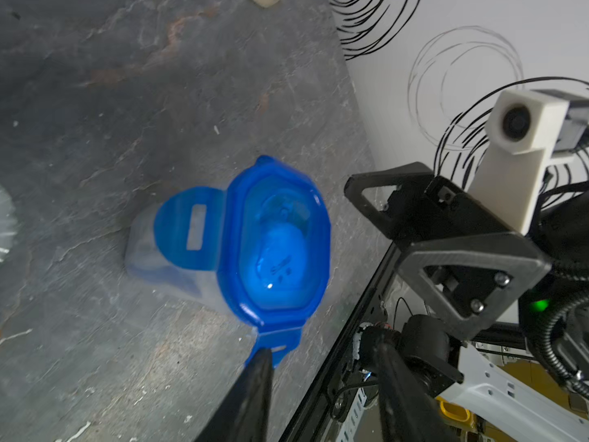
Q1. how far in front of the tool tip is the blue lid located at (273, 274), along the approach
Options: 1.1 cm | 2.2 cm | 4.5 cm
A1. 4.5 cm

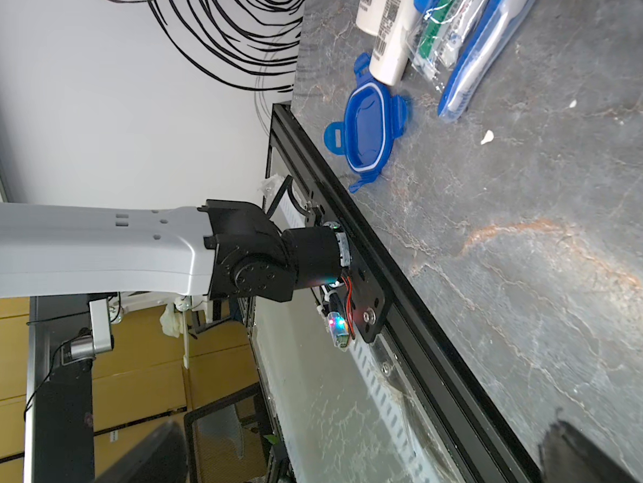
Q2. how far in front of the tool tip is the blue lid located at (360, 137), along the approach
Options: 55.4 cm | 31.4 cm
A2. 31.4 cm

